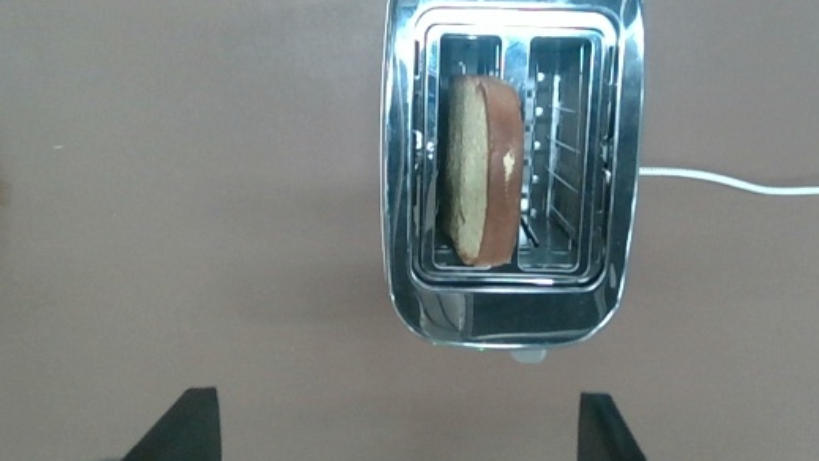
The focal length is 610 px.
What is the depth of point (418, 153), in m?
0.360
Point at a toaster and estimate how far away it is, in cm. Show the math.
Pixel: (534, 11)
Edges: (382, 134), (637, 148)
Size in pixels = √((637 - 382)² + (148 - 134)²) = 255 px
Physical size ≈ 15.2 cm
Depth = focal length × physical size / size in pixels = 610 × 15.2 / 255 = 36.4 cm
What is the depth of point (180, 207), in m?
0.550
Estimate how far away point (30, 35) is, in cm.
52.4
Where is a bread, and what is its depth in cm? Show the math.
Pixel: (485, 114)
Edges: (477, 266), (488, 77)
Size in pixels = √((488 - 477)² + (266 - 77)²) = 189 px
Physical size ≈ 10.1 cm
Depth = focal length × physical size / size in pixels = 610 × 10.1 / 189 = 32.6 cm
